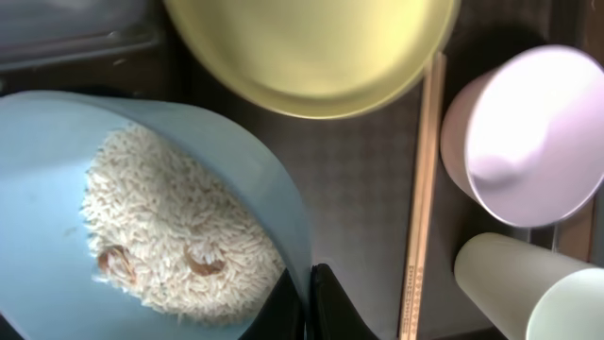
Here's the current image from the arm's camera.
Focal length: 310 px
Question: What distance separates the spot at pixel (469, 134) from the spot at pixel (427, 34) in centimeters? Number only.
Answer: 7.3

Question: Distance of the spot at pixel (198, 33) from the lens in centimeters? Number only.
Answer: 18.7

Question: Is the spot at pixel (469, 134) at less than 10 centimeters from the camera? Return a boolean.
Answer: false

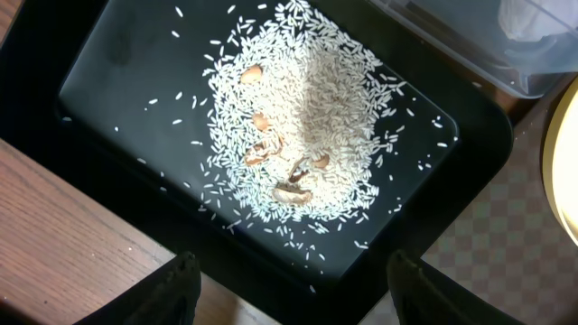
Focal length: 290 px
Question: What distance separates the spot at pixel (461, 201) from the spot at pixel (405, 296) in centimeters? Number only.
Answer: 12.6

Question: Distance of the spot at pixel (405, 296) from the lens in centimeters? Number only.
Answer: 7.5

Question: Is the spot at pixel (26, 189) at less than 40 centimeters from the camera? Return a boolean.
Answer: true

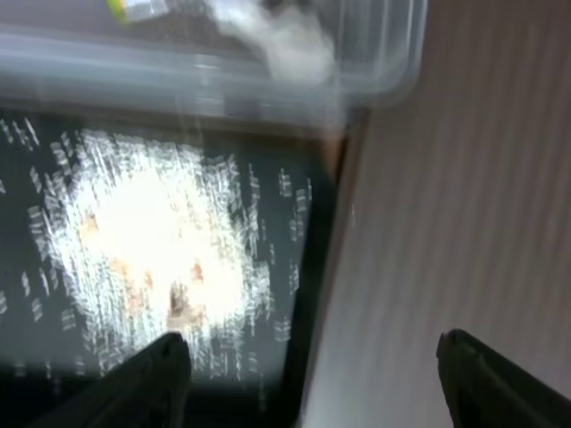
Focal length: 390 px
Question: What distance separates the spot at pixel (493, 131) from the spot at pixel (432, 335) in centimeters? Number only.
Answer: 16.0

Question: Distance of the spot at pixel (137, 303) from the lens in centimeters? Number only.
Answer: 26.5

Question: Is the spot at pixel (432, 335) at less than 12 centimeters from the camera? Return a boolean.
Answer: false

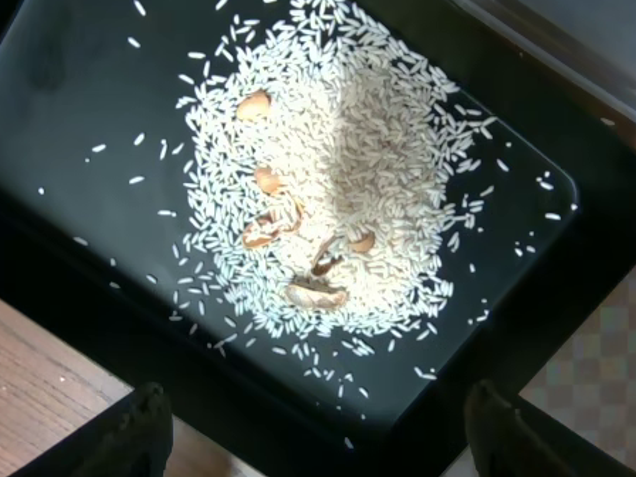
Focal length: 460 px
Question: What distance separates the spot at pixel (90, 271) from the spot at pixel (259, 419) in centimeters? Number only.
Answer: 10.5

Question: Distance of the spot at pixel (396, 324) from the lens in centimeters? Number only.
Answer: 21.6

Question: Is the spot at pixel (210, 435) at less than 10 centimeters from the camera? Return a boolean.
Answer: false

